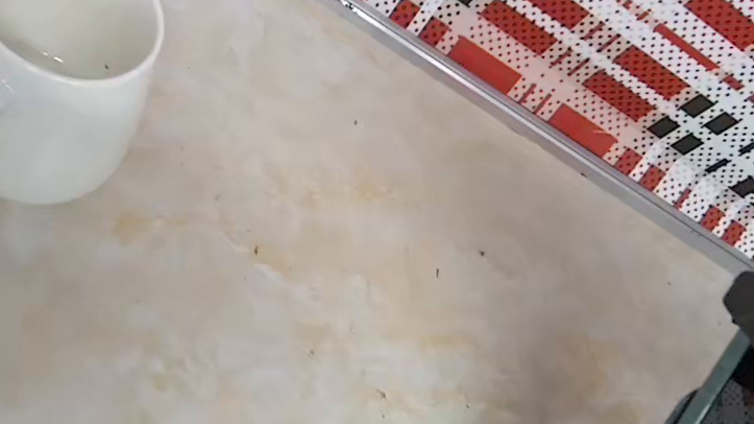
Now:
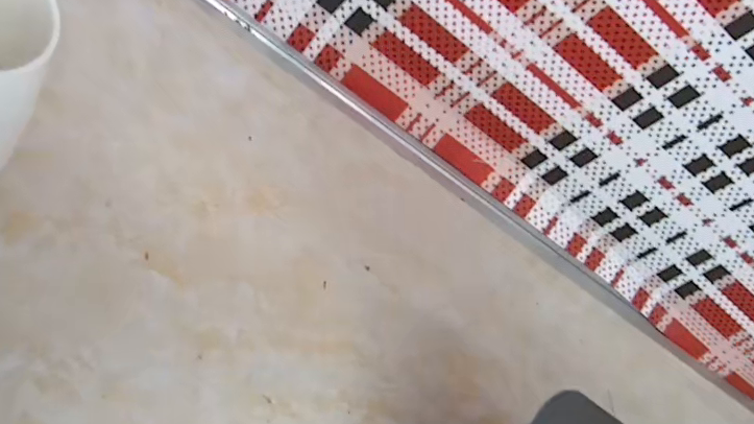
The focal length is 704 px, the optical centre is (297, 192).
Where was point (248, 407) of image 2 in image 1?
[363, 403]
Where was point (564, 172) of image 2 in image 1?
[698, 140]
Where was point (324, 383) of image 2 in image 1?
[441, 376]
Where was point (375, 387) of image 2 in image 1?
[495, 380]
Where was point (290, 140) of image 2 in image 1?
[397, 122]
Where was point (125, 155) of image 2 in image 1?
[231, 147]
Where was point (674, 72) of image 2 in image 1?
out of view
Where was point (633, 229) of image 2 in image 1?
out of view
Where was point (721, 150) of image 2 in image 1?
out of view
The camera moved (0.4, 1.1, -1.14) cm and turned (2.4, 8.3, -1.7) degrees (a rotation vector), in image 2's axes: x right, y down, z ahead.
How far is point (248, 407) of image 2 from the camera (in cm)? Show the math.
Match in image 1: (363, 403)
Lens distortion: small, but non-square pixels can throw off triangulation
Depth by eye ≈ 38.0 cm
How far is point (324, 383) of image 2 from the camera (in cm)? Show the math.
Match in image 1: (441, 376)
Lens distortion: small, but non-square pixels can throw off triangulation
Depth by eye ≈ 42.3 cm
